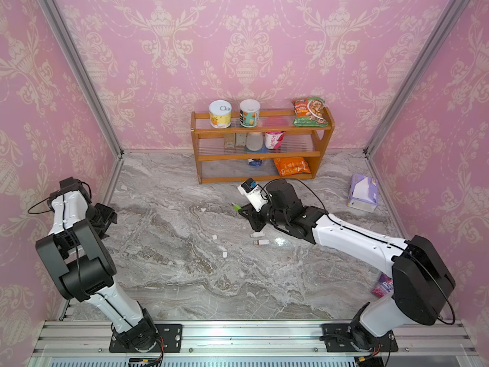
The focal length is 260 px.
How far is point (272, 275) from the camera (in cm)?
86.9
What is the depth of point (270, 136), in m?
0.969
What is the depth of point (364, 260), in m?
0.522
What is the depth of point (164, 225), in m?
0.990
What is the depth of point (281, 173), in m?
1.096
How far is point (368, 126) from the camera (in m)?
1.158
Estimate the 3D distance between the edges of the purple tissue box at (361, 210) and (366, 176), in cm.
13.6
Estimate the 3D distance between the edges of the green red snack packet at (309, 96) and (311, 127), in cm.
12.0
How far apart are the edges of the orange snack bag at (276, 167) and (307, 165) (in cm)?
13.1
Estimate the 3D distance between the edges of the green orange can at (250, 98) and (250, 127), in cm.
9.6
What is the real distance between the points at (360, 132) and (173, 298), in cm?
102.2
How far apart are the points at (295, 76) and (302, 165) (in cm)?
35.8
